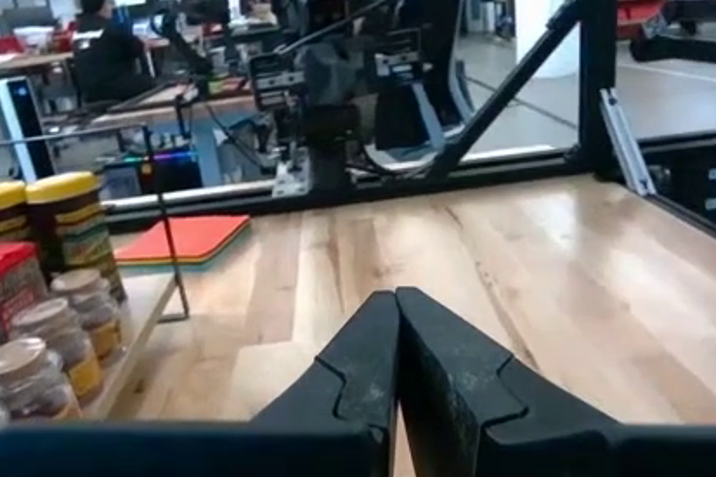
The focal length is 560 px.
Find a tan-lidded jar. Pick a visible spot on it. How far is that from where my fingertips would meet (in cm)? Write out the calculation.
Where the fingertips would meet: at (397, 312), depth: about 11.0 cm
Tan-lidded jar: at (47, 321), depth: about 31.6 cm
Ahead = object depth - fingertip depth = 31.6 - 11.0 = 20.6 cm
Right of the fingertips: about -17.9 cm
Down from the fingertips: about 4.2 cm
Straight-line distance = sqrt(ahead^2 + right^2 + down^2) = sqrt(20.6^2 + (-17.9)^2 + 4.2^2) = 27.6 cm
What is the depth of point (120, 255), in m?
0.651
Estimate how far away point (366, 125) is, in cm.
76.0
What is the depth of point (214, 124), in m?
2.189
